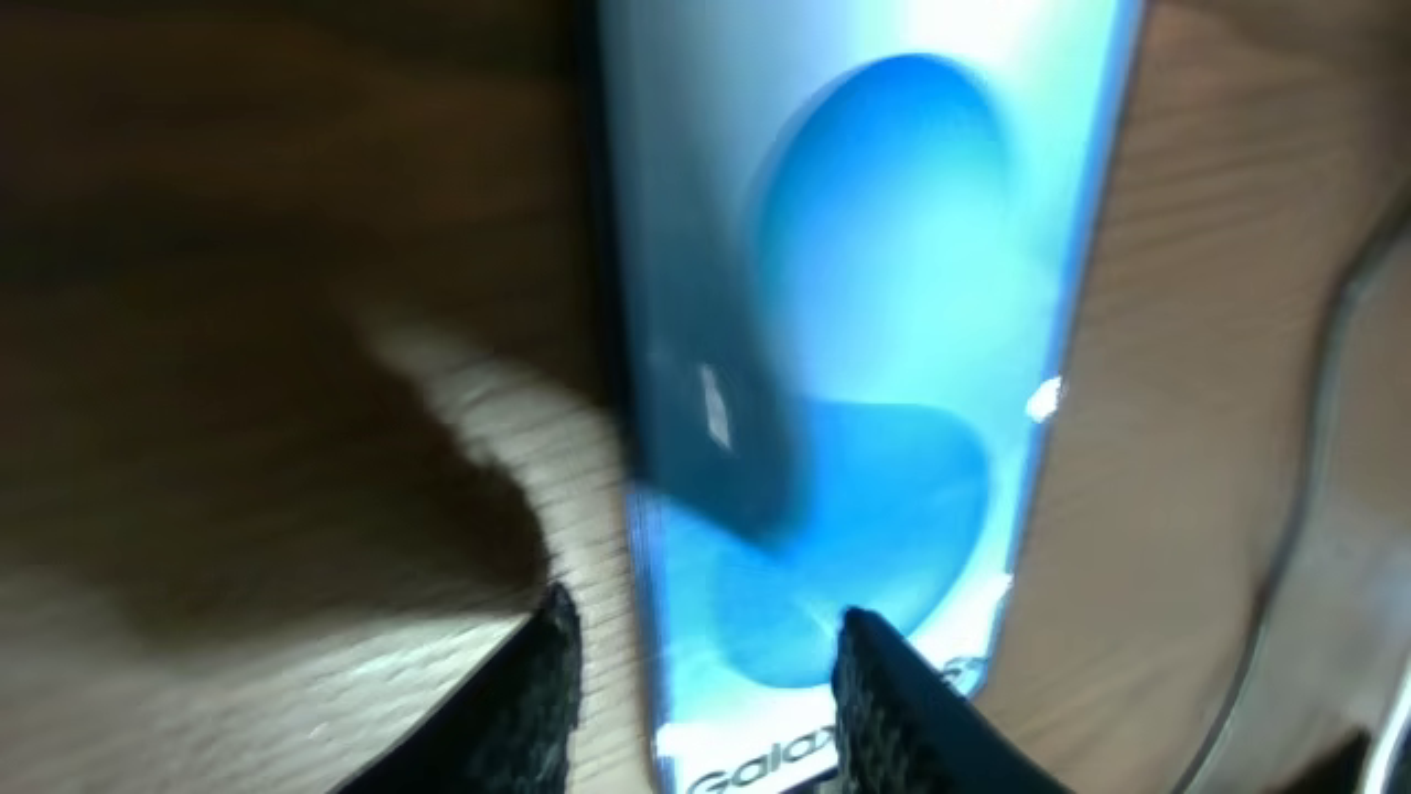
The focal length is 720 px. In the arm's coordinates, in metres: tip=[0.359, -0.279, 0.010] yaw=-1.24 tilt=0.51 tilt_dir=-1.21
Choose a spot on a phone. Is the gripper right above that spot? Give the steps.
Phone: pixel (854, 144)
Spot straight below the gripper: (667, 601)
Gap right in the image ≈ 0.022 m
Gap up in the image ≈ 0.062 m
Image right, in the arm's axes = (cos(yaw), sin(yaw)) = (cos(-1.24), sin(-1.24)) = (0.325, -0.946)
Image up, in the arm's axes = (-sin(yaw), cos(yaw)) = (0.946, 0.325)
Move = gap right * image right + gap up * image up = 0.022 * (0.325, -0.946) + 0.062 * (0.946, 0.325) = (0.066, -0.001) m
Goal = tip + move = (0.359, -0.279) + (0.066, -0.001) = (0.425, -0.280) m
Length of the move = sqrt(0.066^2 + (-0.001)^2) = 0.066 m
Lined up (within 0.02 m)? 0.066 >= 0.02, so no
